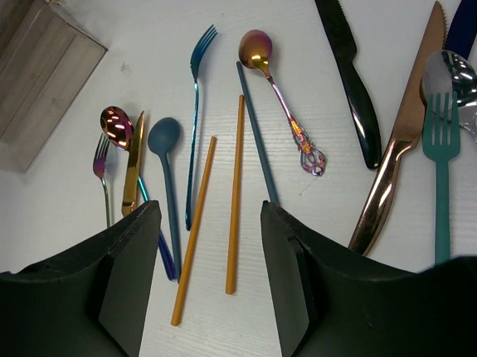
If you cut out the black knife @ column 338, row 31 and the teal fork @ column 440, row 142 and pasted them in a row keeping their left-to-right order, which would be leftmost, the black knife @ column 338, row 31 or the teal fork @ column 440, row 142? The black knife
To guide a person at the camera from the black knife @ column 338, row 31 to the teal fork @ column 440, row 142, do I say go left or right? Right
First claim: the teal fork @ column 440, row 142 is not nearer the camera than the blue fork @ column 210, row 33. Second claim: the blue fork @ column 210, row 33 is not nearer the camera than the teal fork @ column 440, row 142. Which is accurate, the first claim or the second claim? The second claim
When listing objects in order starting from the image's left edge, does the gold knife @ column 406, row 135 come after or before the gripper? After
